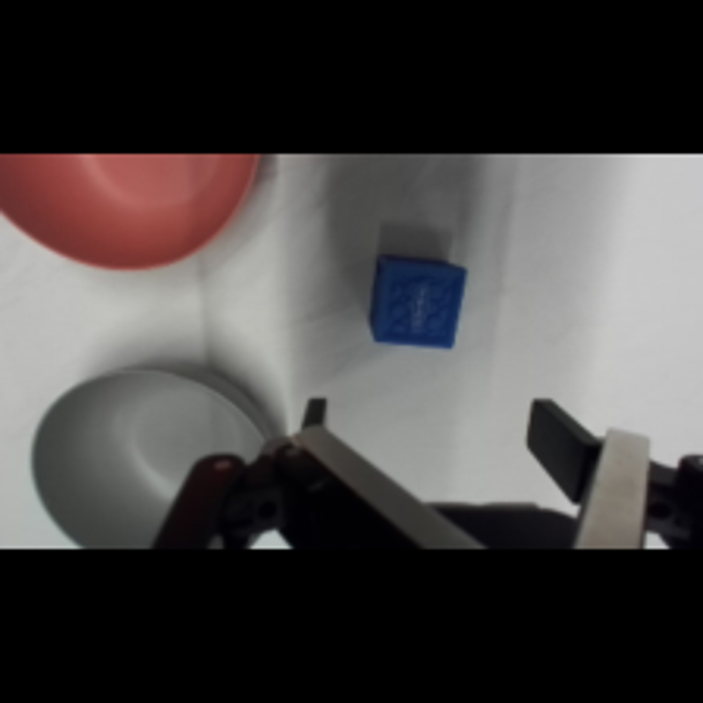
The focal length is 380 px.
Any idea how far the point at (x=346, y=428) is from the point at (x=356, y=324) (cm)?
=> approx. 9.0cm
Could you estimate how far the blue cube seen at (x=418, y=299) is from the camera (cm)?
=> approx. 25.0cm
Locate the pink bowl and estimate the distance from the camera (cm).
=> (x=127, y=205), 26.9cm
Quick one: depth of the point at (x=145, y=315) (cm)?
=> approx. 29.4cm
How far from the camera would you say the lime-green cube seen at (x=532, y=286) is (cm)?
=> not visible
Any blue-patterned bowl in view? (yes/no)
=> no
